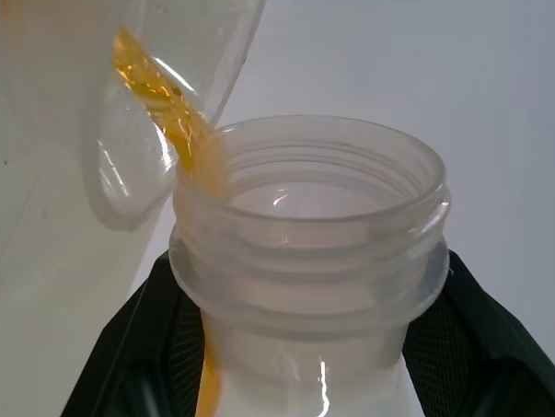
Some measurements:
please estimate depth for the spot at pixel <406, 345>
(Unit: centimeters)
8 cm or so.
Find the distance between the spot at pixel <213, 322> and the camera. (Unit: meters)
0.07 m or so.
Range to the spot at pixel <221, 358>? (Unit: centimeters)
The depth is 8 cm.
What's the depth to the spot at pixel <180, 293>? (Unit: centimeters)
It's 7 cm away.
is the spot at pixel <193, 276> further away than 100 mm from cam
no
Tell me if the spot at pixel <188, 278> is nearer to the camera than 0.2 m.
yes
